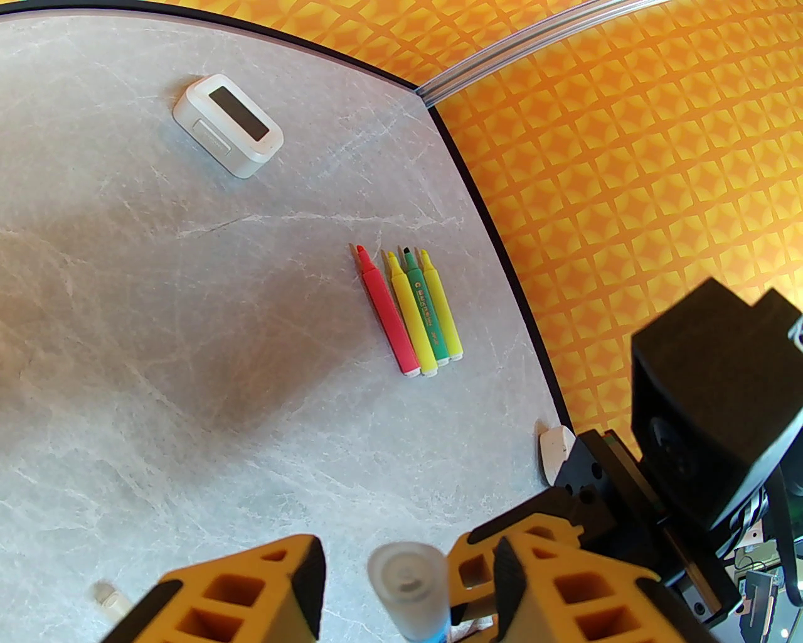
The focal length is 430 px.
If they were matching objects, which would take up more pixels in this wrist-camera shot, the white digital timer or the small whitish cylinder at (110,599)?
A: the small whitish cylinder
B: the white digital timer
A

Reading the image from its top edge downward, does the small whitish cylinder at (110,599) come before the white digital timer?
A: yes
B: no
B

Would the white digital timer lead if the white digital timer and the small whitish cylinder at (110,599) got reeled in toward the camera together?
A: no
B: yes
A

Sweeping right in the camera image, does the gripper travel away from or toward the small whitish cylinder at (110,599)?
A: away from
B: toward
A

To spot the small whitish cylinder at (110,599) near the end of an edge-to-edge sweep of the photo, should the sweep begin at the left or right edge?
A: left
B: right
B

